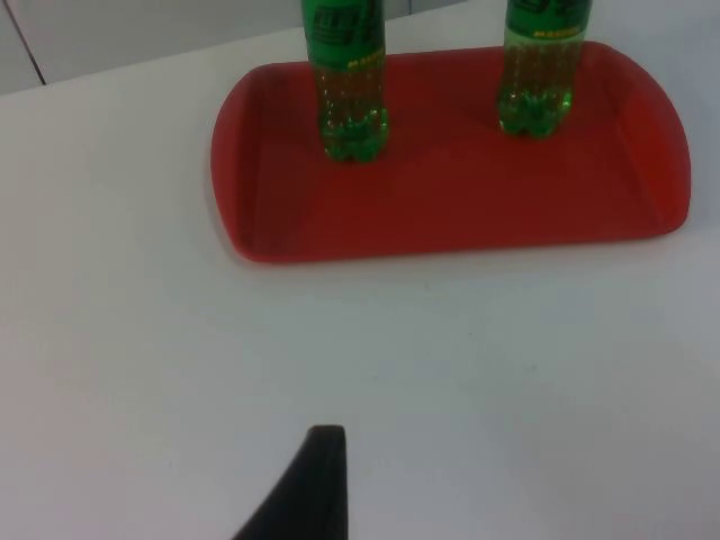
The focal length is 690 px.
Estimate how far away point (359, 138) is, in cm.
57.5
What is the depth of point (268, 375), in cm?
46.1
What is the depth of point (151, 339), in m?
0.485
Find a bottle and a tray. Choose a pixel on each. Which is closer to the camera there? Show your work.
Bottle: pixel (343, 28), depth ≈ 49.1 cm
Tray: pixel (456, 185), depth ≈ 56.5 cm
Compare the depths: 49.1 < 56.5
Closer to the camera: bottle
